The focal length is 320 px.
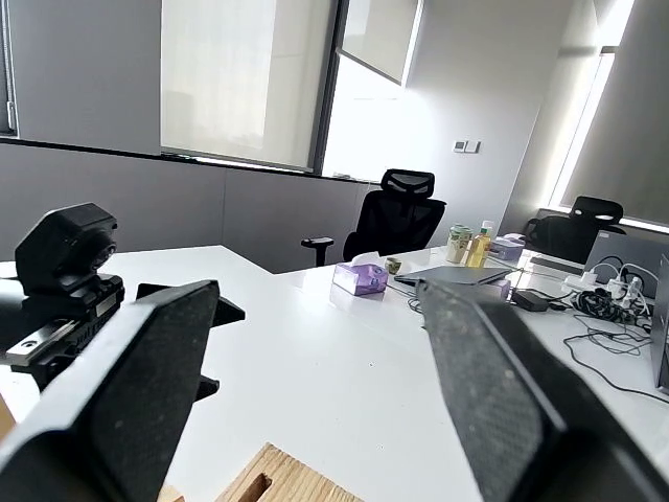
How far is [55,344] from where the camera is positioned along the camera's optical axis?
0.20 metres

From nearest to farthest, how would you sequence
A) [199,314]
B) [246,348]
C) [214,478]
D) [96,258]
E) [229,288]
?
[199,314], [96,258], [214,478], [246,348], [229,288]

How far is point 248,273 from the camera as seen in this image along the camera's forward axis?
76.8cm

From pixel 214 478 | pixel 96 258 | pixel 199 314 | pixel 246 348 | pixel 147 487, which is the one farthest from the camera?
pixel 246 348

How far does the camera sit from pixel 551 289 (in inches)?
39.49

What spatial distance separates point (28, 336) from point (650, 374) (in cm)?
92.6

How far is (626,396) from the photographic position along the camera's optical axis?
0.53m

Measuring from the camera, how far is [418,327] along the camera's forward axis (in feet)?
2.11

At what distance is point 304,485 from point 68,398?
245 mm

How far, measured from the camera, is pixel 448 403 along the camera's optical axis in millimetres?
80

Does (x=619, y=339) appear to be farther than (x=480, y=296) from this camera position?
Yes

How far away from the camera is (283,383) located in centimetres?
43.8

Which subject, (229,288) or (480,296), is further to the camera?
(229,288)

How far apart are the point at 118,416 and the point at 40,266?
0.22 meters

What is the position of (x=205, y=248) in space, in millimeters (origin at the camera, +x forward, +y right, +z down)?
(882, -343, -58)

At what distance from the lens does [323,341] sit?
0.55m

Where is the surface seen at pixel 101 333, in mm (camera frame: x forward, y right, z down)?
(64, -46, 13)

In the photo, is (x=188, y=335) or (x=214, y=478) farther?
(x=214, y=478)

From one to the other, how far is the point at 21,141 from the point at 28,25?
1.117 ft

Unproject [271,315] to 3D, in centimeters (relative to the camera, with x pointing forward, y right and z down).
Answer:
(60.3, -11.0, 8.7)

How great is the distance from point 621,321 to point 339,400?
88.2 cm

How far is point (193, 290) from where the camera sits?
0.08 metres

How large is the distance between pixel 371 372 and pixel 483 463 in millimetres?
437
